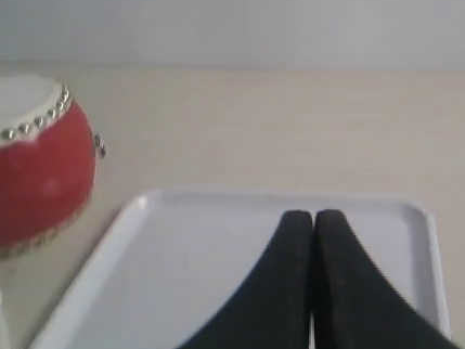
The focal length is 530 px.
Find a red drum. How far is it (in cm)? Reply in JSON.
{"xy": [20, 160], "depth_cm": 39.5}
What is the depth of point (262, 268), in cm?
8.9
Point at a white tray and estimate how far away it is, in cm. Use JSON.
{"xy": [129, 232], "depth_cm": 44.4}
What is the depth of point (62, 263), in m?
0.425
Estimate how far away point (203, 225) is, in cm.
45.3
